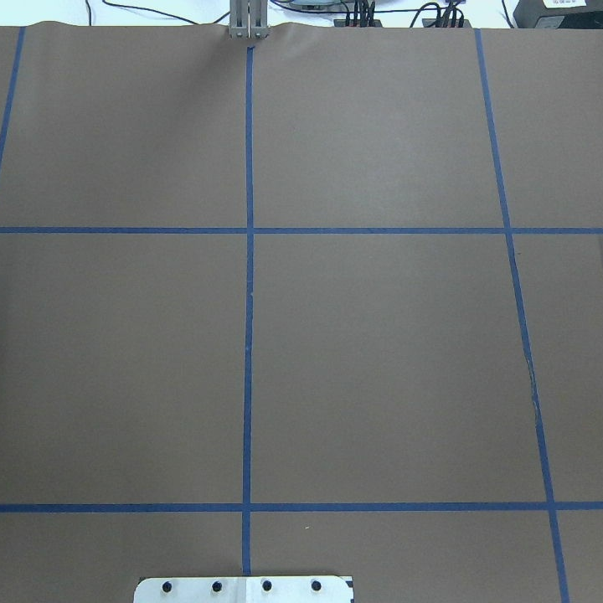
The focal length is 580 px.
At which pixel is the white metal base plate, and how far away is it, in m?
(249, 590), 0.710 m
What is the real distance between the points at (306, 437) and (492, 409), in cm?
26.2
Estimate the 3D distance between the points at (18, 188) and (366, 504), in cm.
71.1
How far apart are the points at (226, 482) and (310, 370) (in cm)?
19.1
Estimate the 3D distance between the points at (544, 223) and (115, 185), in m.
0.679
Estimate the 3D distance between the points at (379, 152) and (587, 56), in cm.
43.3
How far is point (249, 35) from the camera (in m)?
1.021
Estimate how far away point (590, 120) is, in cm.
98.0
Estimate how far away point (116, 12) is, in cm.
120.3
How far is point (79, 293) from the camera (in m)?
0.862
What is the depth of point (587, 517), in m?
0.761
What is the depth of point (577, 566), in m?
0.738
